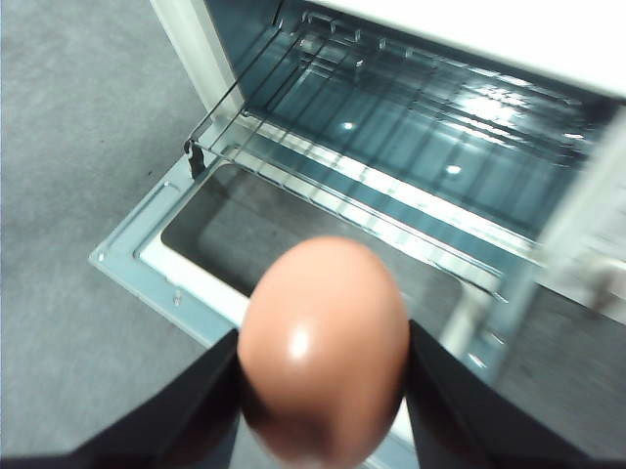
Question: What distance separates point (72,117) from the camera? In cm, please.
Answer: 47.9 cm.

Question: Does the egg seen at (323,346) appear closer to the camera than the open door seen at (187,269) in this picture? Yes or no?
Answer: Yes.

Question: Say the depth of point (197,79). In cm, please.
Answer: 35.5 cm.

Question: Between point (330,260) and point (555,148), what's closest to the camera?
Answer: Point (330,260).

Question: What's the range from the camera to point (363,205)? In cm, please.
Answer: 35.9 cm.

